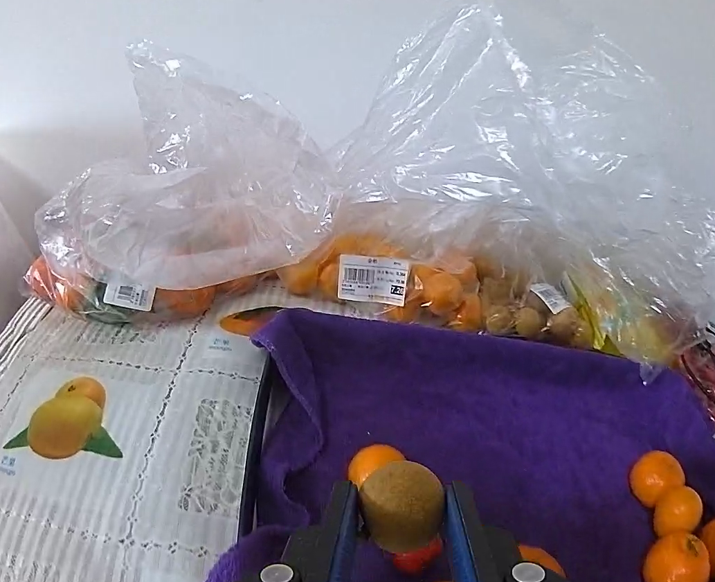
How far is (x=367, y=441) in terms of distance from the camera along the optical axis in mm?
233

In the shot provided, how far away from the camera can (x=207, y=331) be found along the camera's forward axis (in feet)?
0.973

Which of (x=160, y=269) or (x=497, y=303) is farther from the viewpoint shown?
(x=497, y=303)

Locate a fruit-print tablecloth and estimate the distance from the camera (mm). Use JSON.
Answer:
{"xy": [60, 493], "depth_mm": 172}

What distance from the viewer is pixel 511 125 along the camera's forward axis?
0.170 metres

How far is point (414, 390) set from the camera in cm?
27.5

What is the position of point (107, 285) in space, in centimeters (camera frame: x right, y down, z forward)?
(-17.3, -1.3, 26.0)

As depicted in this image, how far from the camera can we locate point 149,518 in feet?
0.569

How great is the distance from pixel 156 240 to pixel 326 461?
16.5cm

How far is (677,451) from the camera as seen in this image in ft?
0.806

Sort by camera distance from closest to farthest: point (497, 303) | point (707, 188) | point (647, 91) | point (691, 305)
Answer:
point (691, 305) → point (647, 91) → point (497, 303) → point (707, 188)

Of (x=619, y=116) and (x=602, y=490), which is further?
(x=619, y=116)

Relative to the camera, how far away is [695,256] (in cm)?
17.9

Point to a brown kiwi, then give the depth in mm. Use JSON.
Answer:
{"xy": [399, 503], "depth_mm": 98}

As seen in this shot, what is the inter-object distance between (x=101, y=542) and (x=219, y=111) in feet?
0.756

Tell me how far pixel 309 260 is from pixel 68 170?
32.1cm

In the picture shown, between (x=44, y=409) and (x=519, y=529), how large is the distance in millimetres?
302

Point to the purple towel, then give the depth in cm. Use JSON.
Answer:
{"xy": [496, 403], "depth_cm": 27.6}

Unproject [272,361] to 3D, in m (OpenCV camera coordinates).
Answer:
(-0.049, 0.039, 0.240)

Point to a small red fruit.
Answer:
(418, 559)

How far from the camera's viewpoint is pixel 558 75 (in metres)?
0.264
